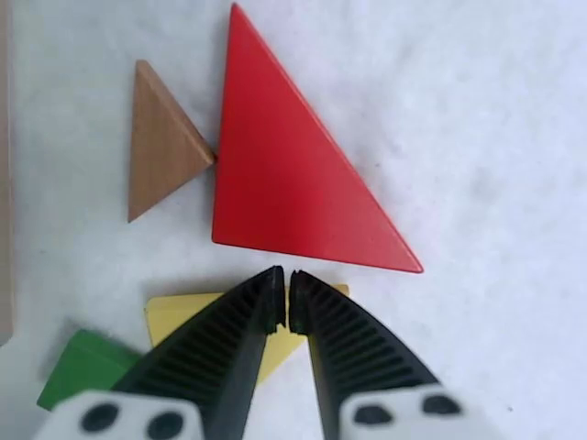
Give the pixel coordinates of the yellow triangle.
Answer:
(179,316)

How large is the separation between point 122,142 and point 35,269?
0.056m

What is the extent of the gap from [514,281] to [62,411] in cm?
12.6

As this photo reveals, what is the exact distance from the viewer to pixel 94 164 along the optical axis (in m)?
0.126

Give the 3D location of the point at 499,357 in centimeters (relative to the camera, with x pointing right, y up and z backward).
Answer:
(6.7, -4.7, -14.2)

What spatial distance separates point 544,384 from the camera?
0.476 ft

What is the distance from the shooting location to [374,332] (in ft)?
0.326

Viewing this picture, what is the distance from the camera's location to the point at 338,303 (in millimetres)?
110

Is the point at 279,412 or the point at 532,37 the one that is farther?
the point at 279,412

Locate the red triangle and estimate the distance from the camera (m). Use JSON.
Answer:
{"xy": [284, 182], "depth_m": 0.118}

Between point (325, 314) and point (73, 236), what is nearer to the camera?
point (325, 314)

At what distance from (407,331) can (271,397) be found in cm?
5.6

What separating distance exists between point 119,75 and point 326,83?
2.30 inches

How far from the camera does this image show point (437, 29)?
0.361 feet

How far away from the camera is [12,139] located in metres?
0.125

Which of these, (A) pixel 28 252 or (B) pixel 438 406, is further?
(A) pixel 28 252

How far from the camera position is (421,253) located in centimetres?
13.1

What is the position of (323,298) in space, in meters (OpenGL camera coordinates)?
(0.006, -0.021, -0.113)

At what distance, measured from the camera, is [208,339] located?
0.317 feet
